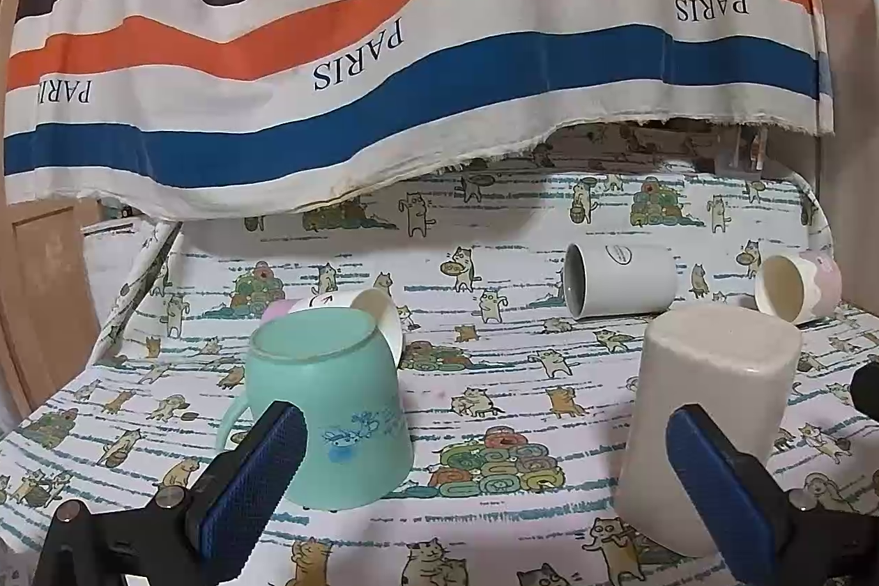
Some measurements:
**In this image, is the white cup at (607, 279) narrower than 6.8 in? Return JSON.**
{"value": true}

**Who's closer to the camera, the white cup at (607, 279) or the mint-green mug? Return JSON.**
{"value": "mint-green mug"}

